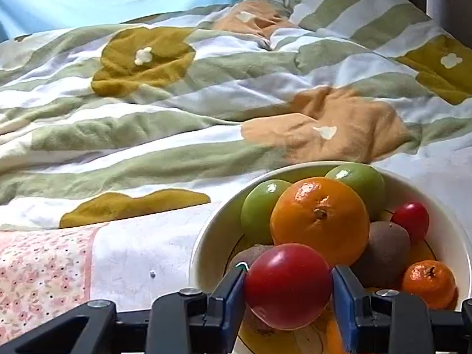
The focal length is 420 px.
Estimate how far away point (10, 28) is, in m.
1.206
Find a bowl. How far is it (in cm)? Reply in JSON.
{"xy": [207, 236], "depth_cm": 30.4}
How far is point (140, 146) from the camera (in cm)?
72.0
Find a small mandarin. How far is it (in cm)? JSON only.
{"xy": [430, 281], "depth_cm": 26.1}
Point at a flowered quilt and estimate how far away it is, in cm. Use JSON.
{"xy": [163, 96], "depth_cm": 81.3}
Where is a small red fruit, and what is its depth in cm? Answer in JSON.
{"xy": [411, 219], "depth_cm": 30.4}
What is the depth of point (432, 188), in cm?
37.7
